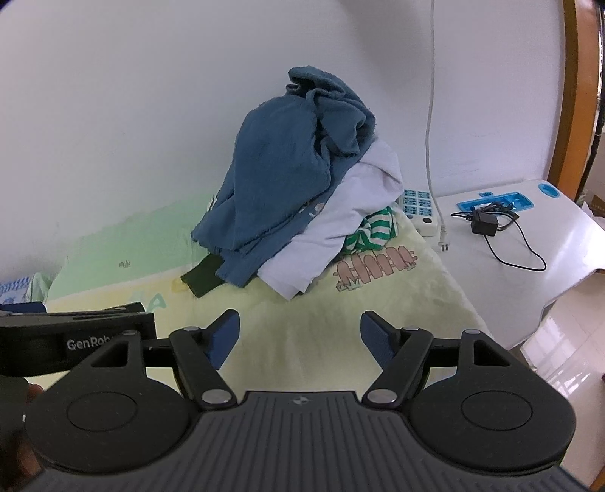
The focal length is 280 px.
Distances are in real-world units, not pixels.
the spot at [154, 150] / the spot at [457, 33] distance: 786 mm
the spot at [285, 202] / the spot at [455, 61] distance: 593 mm
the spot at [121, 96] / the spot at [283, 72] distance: 347 mm
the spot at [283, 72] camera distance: 495 mm
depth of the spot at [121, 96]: 437 mm
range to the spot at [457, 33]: 469 mm
